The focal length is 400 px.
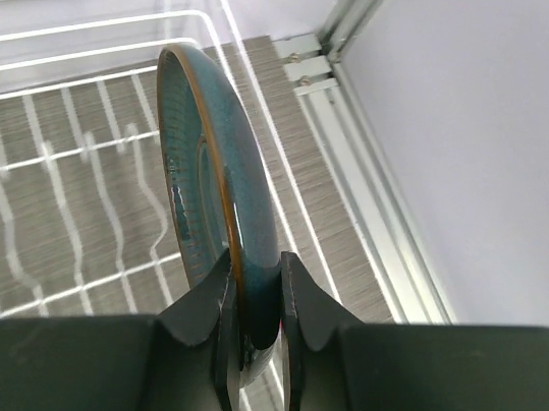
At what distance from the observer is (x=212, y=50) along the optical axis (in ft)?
1.314

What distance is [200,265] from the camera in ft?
0.697

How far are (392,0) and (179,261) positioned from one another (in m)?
0.321

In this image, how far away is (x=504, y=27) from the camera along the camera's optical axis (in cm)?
30.2

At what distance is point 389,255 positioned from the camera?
0.421 meters

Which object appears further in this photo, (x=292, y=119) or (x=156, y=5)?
(x=292, y=119)

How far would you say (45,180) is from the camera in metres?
0.336

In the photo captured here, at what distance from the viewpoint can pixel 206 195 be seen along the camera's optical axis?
19.7 centimetres

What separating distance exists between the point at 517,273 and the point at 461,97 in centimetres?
16.9

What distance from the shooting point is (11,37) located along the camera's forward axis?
285 mm

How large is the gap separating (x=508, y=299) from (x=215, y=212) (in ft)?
1.091

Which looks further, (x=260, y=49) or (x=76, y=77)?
(x=260, y=49)

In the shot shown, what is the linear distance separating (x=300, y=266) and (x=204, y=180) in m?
0.088

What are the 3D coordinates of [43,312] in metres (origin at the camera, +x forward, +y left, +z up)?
(0.311, 0.184, -0.086)

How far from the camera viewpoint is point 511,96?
31.5cm

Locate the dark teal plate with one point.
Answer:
(210, 162)

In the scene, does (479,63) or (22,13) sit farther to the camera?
(479,63)

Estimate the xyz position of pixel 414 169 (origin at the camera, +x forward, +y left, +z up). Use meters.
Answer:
(0.443, -0.154, 0.040)
